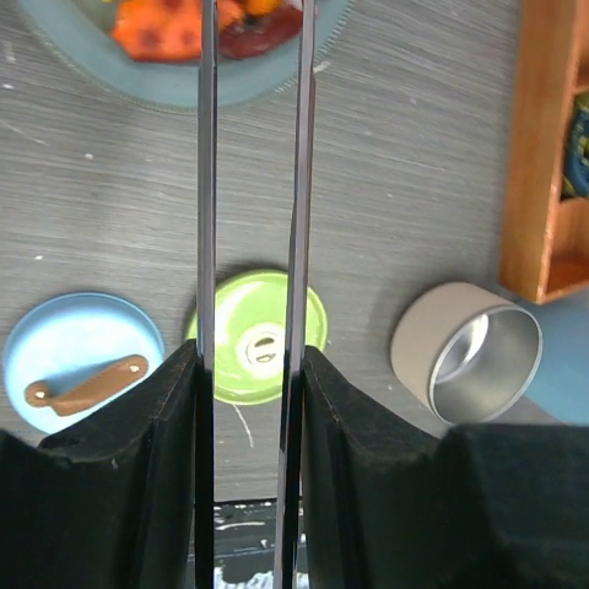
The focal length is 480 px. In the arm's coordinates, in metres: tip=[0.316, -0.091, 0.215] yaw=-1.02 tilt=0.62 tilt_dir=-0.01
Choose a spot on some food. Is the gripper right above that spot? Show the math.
Food: pixel (153, 30)
Where the gripper would land: (146, 220)
Gap right in the image: about 0.006 m
Gap up in the image: about 0.110 m
Image right, in the arm's axes = (cos(yaw), sin(yaw)) = (cos(-1.02), sin(-1.02)) = (0.523, -0.852)
Image up, in the arm's axes = (-sin(yaw), cos(yaw)) = (0.852, 0.523)
Move = gap right * image right + gap up * image up = 0.006 * (0.523, -0.852) + 0.110 * (0.852, 0.523) = (0.097, 0.052) m
New position = tip + move = (0.316, -0.091) + (0.097, 0.052) = (0.413, -0.039) m
Distance to move = sqrt(0.097^2 + 0.052^2) = 0.110 m
Lined up (within 0.02 m)? 0.110 >= 0.02, so no
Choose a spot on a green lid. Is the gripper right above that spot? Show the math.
Green lid: pixel (249, 301)
Where the gripper would land: (146, 220)
Gap right in the image: about 0.070 m
Gap up in the image: about -0.063 m
Image right, in the arm's axes = (cos(yaw), sin(yaw)) = (cos(-1.02), sin(-1.02)) = (0.523, -0.852)
Image up, in the arm's axes = (-sin(yaw), cos(yaw)) = (0.852, 0.523)
Move = gap right * image right + gap up * image up = 0.070 * (0.523, -0.852) + (-0.063) * (0.852, 0.523) = (-0.017, -0.093) m
New position = tip + move = (0.316, -0.091) + (-0.017, -0.093) = (0.299, -0.184) m
Distance to move = sqrt((-0.017)^2 + (-0.093)^2) = 0.095 m
Lined up (within 0.02 m)? 0.095 >= 0.02, so no
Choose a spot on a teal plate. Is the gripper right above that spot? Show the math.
Teal plate: pixel (73, 25)
Where the gripper would land: (146, 220)
Gap right in the image: about -0.035 m
Gap up in the image: about 0.112 m
Image right, in the arm's axes = (cos(yaw), sin(yaw)) = (cos(-1.02), sin(-1.02)) = (0.523, -0.852)
Image up, in the arm's axes = (-sin(yaw), cos(yaw)) = (0.852, 0.523)
Move = gap right * image right + gap up * image up = -0.035 * (0.523, -0.852) + 0.112 * (0.852, 0.523) = (0.077, 0.088) m
New position = tip + move = (0.316, -0.091) + (0.077, 0.088) = (0.393, -0.003) m
Distance to move = sqrt(0.077^2 + 0.088^2) = 0.117 m
Lined up (within 0.02 m)? 0.117 >= 0.02, so no
